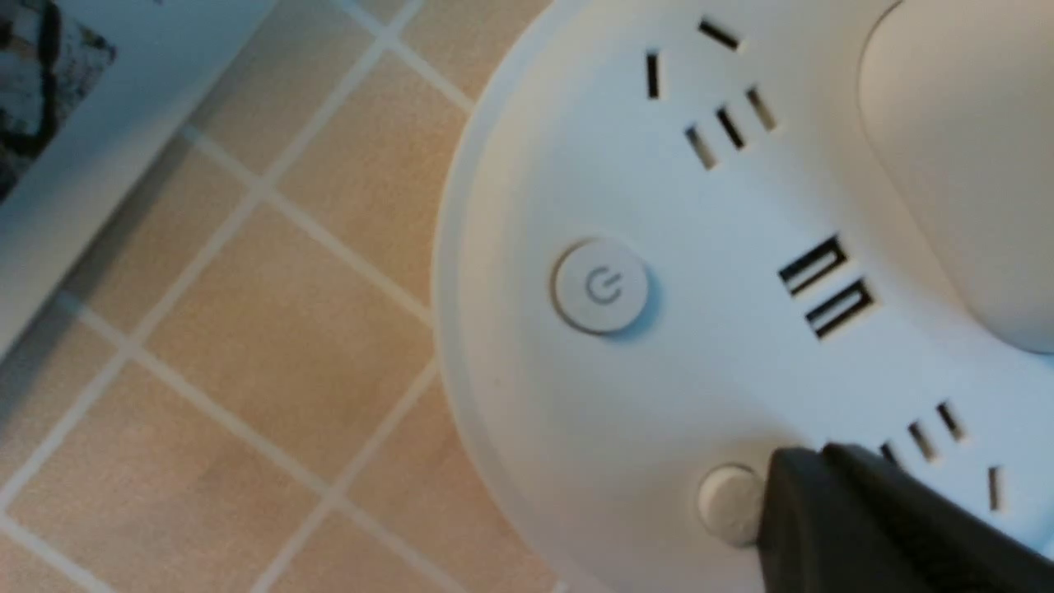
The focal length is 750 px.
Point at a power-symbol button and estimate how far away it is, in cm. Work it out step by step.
Position in the image: (601, 287)
Edges: (553, 287), (648, 287)
Size in the image = 648 - 553 = 95 px
True size ≈ 1.5 cm
Depth = focal length × true size / size in the image = 750 × 1.5 / 95 = 11.8 cm
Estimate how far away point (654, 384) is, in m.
0.116
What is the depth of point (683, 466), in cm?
11.7
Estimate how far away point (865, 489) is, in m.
0.096
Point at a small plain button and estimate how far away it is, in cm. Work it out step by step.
Position in the image: (729, 503)
Edges: (723, 540), (736, 466)
Size in the image = √((736 - 723)² + (540 - 466)²) = 75 px
True size ≈ 1.2 cm
Depth = focal length × true size / size in the image = 750 × 1.2 / 75 = 12.0 cm
